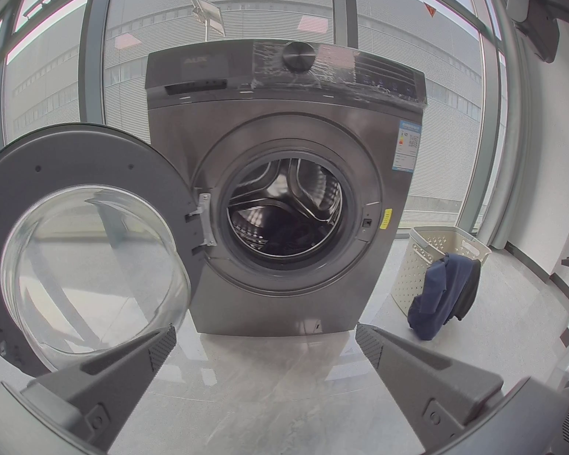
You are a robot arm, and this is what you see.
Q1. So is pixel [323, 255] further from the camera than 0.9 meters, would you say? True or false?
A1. false

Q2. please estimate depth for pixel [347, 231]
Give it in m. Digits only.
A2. 0.461

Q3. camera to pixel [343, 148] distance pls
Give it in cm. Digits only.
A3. 37.4

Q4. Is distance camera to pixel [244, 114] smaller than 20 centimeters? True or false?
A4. false

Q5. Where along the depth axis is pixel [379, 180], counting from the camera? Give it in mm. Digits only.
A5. 408

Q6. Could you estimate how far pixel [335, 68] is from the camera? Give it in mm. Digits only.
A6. 290

